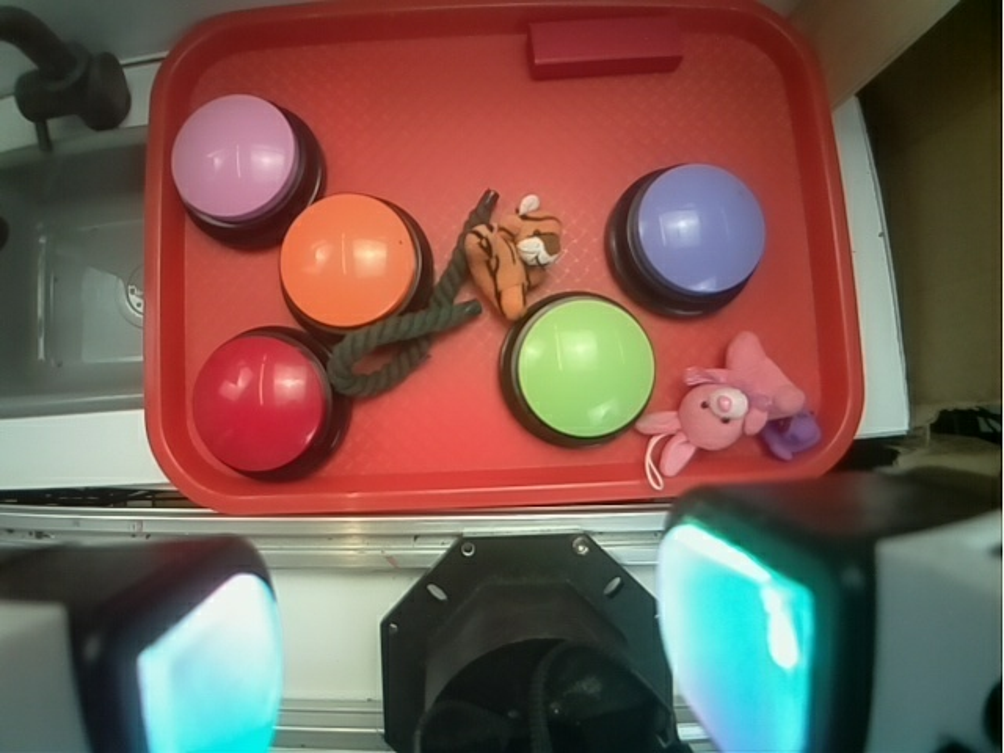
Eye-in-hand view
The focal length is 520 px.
Say the depth of the red tray at pixel (424,105).
[1] 63cm [2] 31cm
=> [2]
Say the depth of the small orange plush tiger at pixel (510,251).
[1] 105cm [2] 27cm [3] 54cm [4] 14cm
=> [2]
Say the depth of the orange button at pixel (350,254).
[1] 68cm [2] 43cm [3] 27cm
=> [3]
Does the orange button at pixel (350,254) have a width larger than 11cm?
[1] Yes [2] No
=> [2]
Judging by the image, how wide do you think the small orange plush tiger at pixel (510,251) is?
[1] 3cm [2] 1cm [3] 5cm
=> [3]
